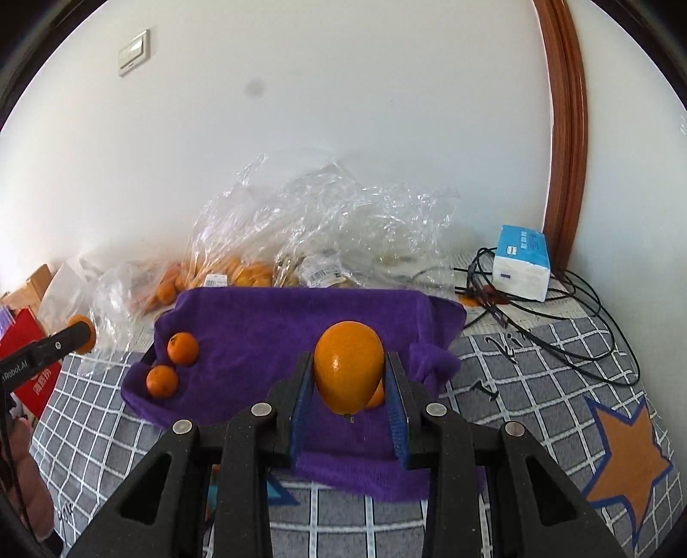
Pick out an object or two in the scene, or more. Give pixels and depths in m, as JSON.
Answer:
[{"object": "oval orange", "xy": [349, 365], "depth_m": 0.103}, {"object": "purple towel", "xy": [266, 335], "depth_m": 0.316}]

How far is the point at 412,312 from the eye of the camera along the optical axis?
11.50 inches

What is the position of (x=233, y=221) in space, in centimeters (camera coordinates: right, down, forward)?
(-18.8, -11.6, 39.7)

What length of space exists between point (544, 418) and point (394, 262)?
290 millimetres

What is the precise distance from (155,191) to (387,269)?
0.47 meters

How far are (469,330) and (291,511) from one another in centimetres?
26.7

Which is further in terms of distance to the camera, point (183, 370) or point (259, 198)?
point (259, 198)

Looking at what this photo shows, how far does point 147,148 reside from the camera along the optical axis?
343 millimetres

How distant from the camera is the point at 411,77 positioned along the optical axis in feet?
1.00

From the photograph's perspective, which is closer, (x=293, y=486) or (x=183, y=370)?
(x=293, y=486)

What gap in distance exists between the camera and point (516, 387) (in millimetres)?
214

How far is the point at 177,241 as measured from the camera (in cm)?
45.5

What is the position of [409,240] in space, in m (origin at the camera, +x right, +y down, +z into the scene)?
(0.090, -0.077, 0.379)

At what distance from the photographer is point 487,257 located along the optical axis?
42.4 cm

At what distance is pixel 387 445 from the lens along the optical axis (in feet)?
0.63

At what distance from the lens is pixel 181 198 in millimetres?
409

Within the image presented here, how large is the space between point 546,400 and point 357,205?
0.34m

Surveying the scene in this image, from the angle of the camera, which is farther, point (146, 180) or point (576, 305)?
point (146, 180)
